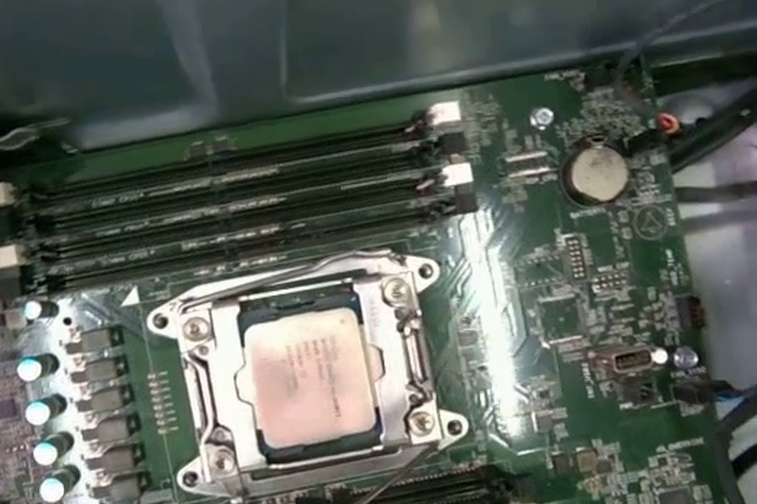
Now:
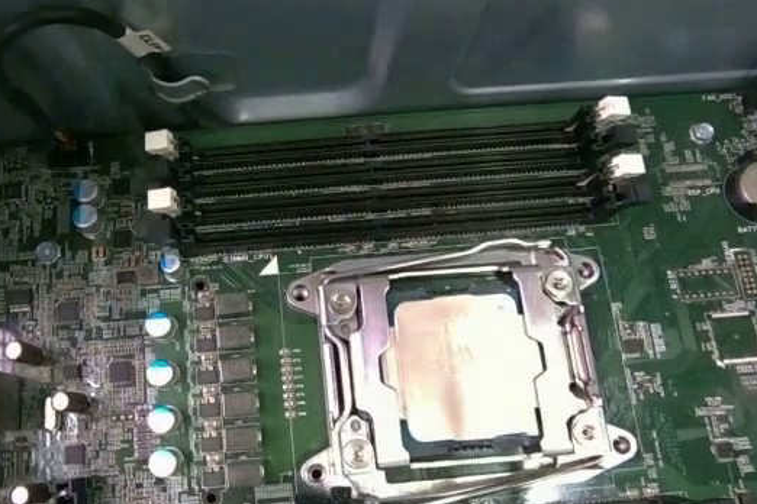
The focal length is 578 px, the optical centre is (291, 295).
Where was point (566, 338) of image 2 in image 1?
[404, 341]
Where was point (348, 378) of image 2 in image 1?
[209, 396]
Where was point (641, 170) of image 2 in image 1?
[467, 178]
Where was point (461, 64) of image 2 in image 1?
[289, 84]
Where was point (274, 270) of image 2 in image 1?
[135, 299]
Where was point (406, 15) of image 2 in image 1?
[211, 63]
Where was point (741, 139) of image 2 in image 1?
[580, 120]
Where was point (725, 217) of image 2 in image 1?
[560, 204]
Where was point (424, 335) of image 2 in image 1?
[273, 353]
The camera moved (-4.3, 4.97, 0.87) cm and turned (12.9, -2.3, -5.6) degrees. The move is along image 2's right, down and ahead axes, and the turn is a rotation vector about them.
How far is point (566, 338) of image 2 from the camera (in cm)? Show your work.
Match in image 1: (404, 341)
Lens distortion: small
With the camera's turn undone = (404, 341) rotated by (-12.9, 2.3, 5.6) degrees = (422, 490)
Parallax in y = 490 - 338 = 152 px
Pixels from centre = 490 - 295 = 195 px
Depth = (focal length * move down - pixels from centre * move ahead) / parallax = (578 * 4.97 - 195 * 0.87) / 152 = (2872.66 - 169.65) / 152 = 2703.01 / 152 = 17.8 cm
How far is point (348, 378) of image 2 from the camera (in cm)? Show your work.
Match in image 1: (209, 396)
Lens distortion: small
With the camera's turn undone = (209, 396) rotated by (-12.9, 2.3, 5.6) degrees = (211, 529)
Parallax in y = 529 - 378 = 151 px
Pixels from centre = 529 - 295 = 234 px
Depth = (focal length * move down - pixels from centre * move ahead) / parallax = (578 * 4.97 - 234 * 0.87) / 151 = (2872.66 - 203.58) / 151 = 2669.08 / 151 = 17.7 cm
